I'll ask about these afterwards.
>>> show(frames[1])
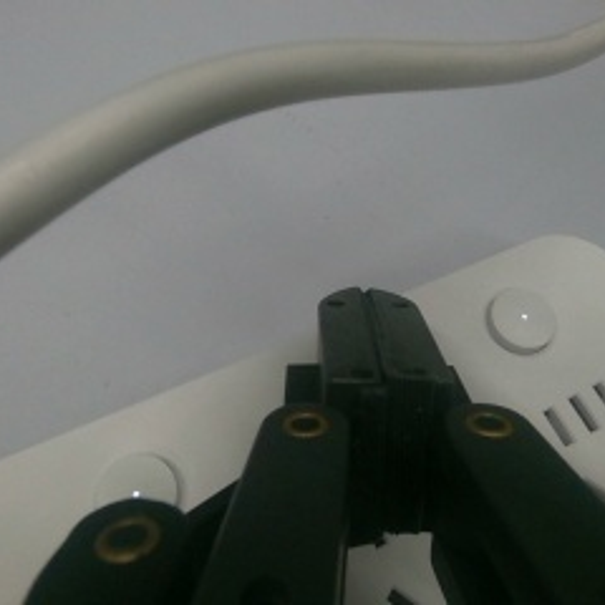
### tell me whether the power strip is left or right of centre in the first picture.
Right

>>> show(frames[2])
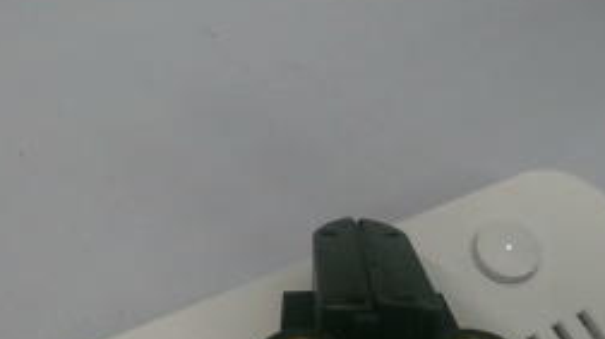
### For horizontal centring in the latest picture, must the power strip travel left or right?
Left

